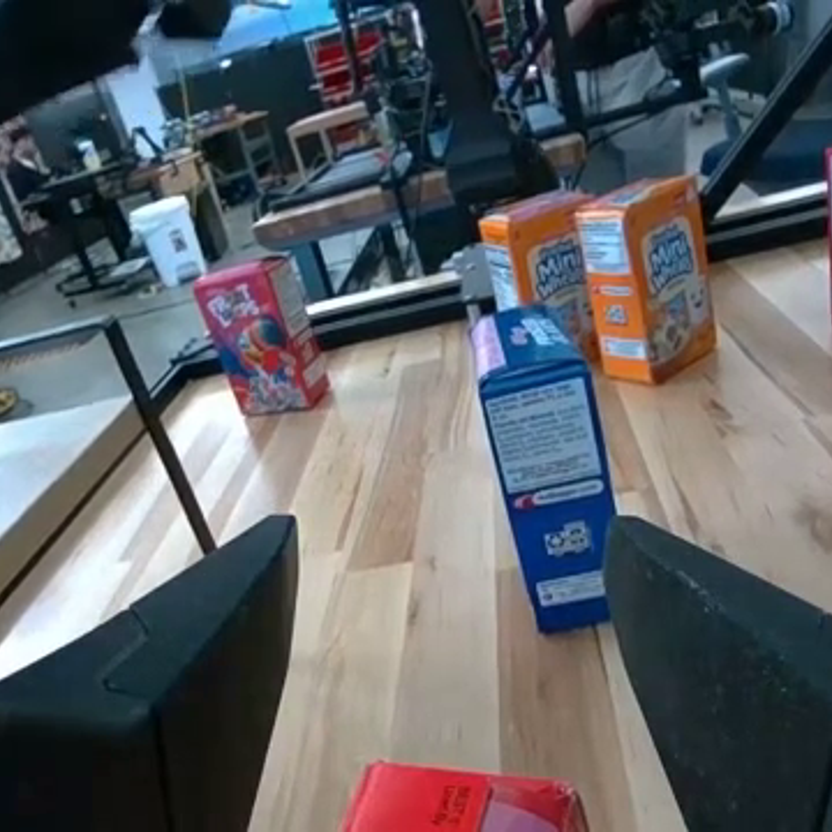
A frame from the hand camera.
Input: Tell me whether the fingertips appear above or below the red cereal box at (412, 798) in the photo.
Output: In the photo, the fingertips are above the red cereal box at (412, 798).
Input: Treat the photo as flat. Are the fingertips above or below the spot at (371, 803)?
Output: The fingertips appear above the spot at (371, 803) in the photo.
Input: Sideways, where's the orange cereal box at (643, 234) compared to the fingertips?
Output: Compared with the fingertips, the orange cereal box at (643, 234) sits off to the side by 14.6 centimetres to the right.
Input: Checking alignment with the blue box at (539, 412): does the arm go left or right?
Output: Compared with the jaws, the blue box at (539, 412) is off to the right.
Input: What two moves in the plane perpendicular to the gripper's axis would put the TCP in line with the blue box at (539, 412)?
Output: Aligning the claw with the blue box at (539, 412) in gripper coordinates takes 4.4 centimetres to the right and 3.7 centimetres down.
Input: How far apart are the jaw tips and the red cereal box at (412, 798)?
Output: Measured at the fingertips, my distance to the red cereal box at (412, 798) is 4.5 centimetres.
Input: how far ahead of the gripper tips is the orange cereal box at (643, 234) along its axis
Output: Only counting the approach direction, the orange cereal box at (643, 234) is forward of the fingertip plane by 38.6 centimetres.
